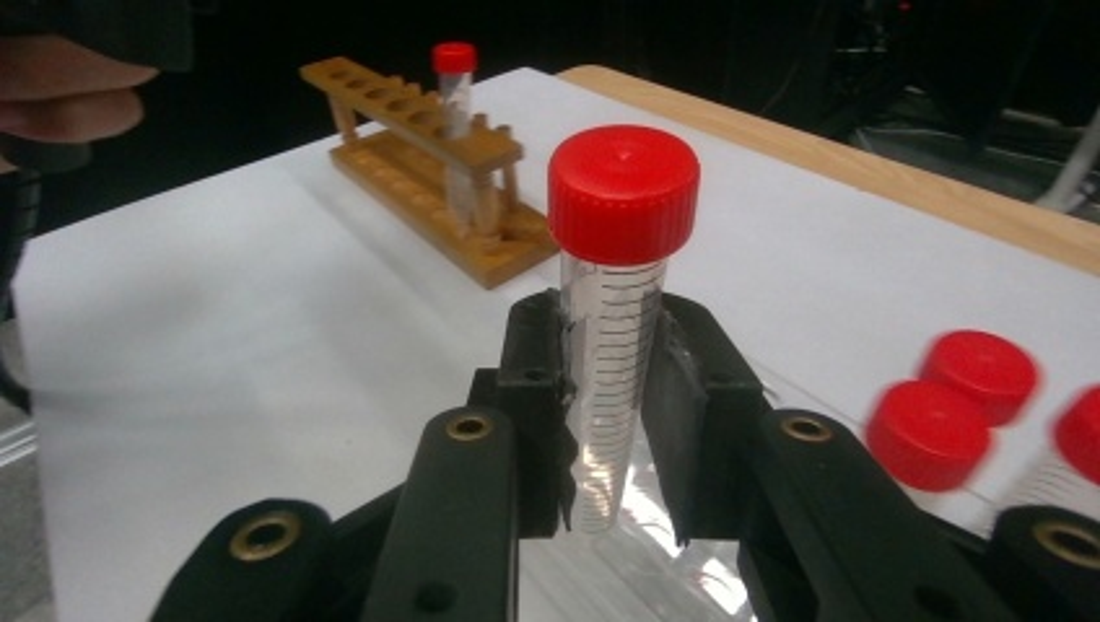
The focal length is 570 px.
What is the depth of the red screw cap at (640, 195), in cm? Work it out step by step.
Physical size ≈ 1.7 cm
Endpoints: (552, 191), (697, 199)
Size in the image = √((697 − 552)² + (199 − 191)²) = 145 px
Distance from the camera = focal length × physical size / size in the image = 570 × 1.7 / 145 = 6.7 cm
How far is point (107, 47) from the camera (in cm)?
10.9
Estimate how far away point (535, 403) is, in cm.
7.2
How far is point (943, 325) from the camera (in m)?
0.301
